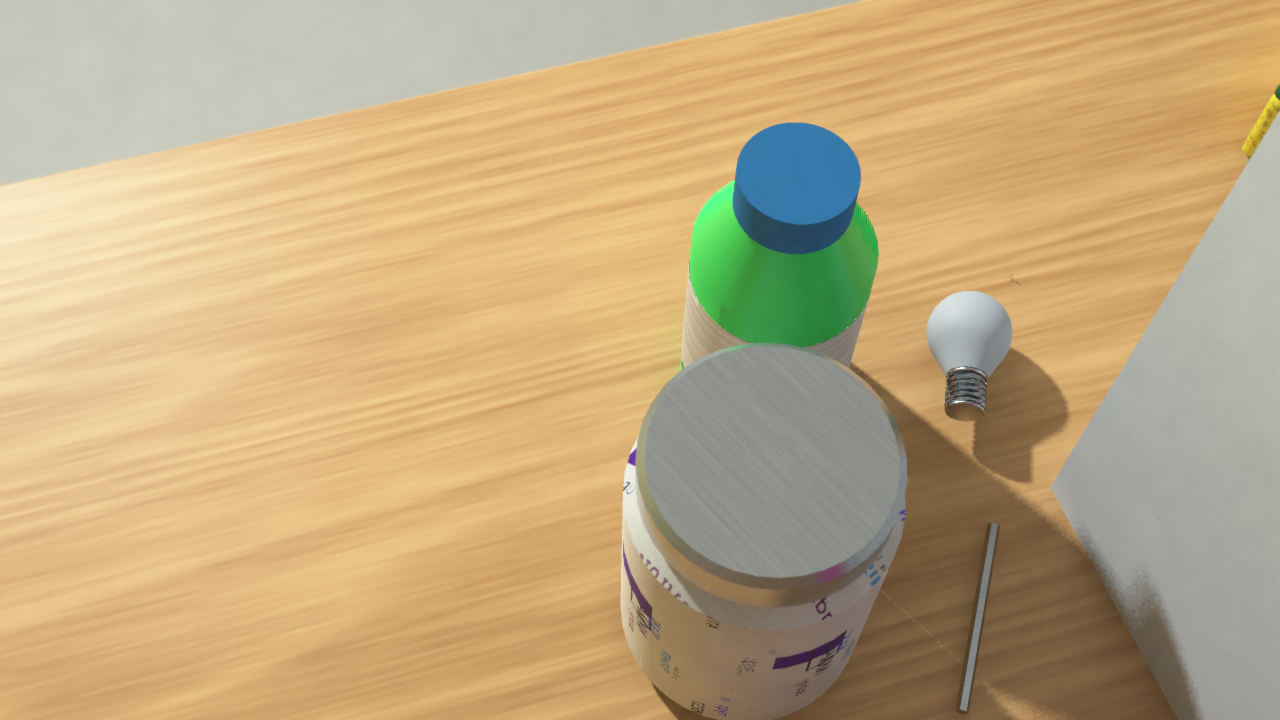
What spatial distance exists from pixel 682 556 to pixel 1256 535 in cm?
13.2

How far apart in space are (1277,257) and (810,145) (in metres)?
0.113

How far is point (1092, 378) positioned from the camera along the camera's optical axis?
469mm

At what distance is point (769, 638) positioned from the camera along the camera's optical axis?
35.0 centimetres

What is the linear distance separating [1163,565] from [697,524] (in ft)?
0.456

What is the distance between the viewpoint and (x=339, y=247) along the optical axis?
1.596ft

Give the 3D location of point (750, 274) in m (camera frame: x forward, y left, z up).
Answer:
(0.384, -0.027, 0.021)

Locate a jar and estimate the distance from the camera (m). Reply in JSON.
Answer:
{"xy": [757, 528], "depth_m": 0.335}

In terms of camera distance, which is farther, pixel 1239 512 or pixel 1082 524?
pixel 1082 524

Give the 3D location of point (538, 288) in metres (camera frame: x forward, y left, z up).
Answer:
(0.480, 0.031, 0.022)

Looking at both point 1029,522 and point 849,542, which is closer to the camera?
point 849,542

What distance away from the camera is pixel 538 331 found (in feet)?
1.552

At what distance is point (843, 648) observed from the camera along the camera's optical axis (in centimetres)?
38.3

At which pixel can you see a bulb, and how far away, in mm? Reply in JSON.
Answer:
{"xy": [968, 348], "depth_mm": 449}

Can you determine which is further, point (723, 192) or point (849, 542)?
point (723, 192)

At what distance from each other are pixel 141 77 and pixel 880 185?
4.309 ft

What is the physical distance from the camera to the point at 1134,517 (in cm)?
40.6

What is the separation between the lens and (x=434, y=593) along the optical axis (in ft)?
1.417

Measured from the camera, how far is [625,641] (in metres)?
0.426
